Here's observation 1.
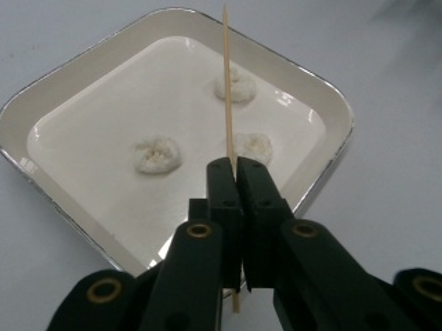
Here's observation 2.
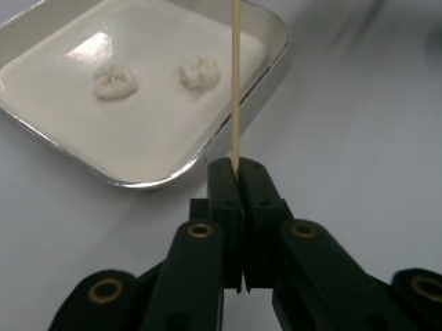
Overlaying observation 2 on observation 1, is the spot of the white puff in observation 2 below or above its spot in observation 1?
above
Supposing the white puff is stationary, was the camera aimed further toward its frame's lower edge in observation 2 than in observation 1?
yes
